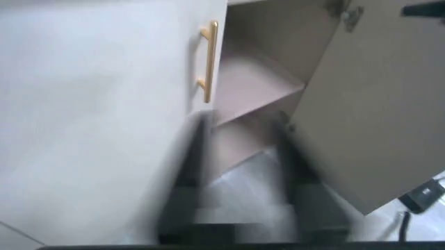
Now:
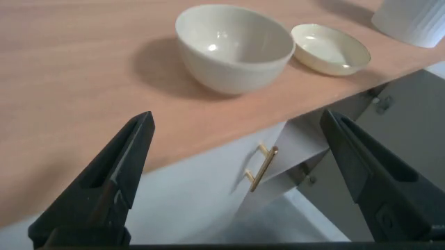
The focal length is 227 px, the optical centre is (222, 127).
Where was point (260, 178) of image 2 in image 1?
[209, 79]
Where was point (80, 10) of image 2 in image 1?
out of view
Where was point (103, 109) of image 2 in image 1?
out of view
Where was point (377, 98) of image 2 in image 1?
[346, 12]
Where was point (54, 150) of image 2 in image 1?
out of view
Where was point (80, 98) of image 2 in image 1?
out of view
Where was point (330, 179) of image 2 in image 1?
[309, 122]
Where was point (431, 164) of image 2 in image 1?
[405, 77]
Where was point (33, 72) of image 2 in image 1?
out of view
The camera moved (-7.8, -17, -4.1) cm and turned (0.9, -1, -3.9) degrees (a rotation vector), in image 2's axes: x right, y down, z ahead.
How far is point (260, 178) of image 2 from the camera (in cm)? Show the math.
Match in image 1: (209, 79)
Lens distortion: small
With the camera's turn undone = (209, 79) rotated by (-0.9, 1, 3.9) degrees = (216, 82)
Shift in y = 82 − 178 = -96 px
Pixels from centre = 82 − 127 = -45 px
Depth = (focal length × move down − pixels from centre × move ahead) / shift = (227 × (-17) − (-45) × (-4.1)) / (-96) = (-3859 − 184.5) / (-96) = -4043.5 / (-96) = 42.1 cm
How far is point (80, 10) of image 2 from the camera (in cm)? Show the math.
Match in image 1: out of view, so can't triangulate
Depth by eye ≈ 39.7 cm
